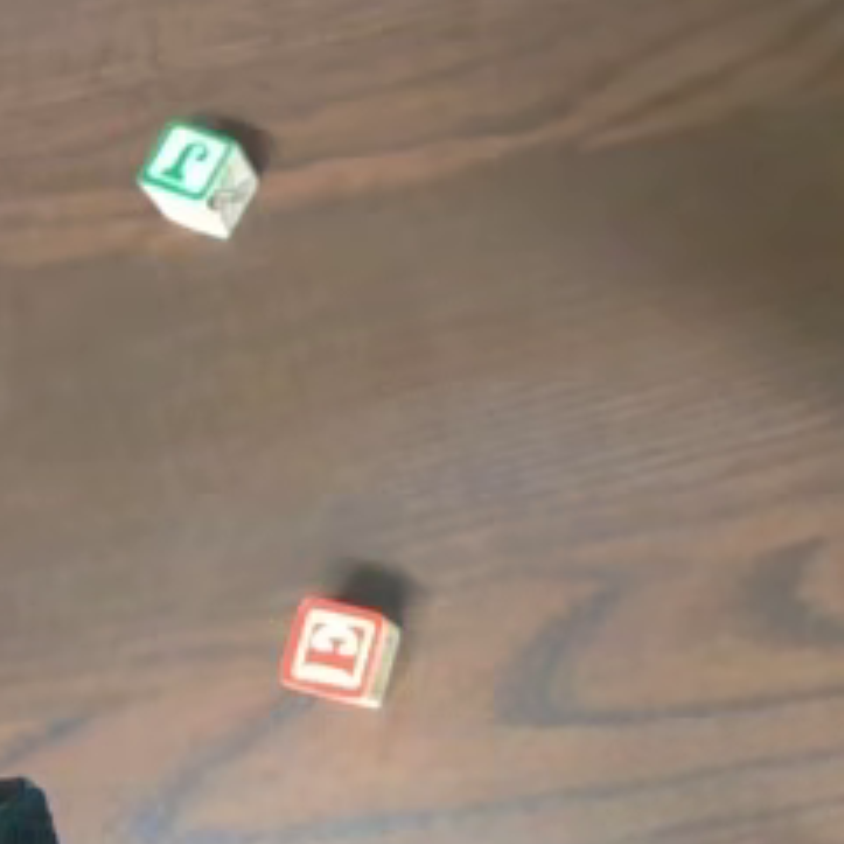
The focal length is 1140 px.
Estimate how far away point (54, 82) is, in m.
0.487
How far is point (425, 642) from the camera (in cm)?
41.6
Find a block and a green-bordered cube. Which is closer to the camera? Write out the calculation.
Block: at (337, 660), depth ≈ 38.6 cm
Green-bordered cube: at (197, 176), depth ≈ 43.7 cm
Comparison: 38.6 < 43.7
Closer to the camera: block
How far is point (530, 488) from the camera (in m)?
0.431
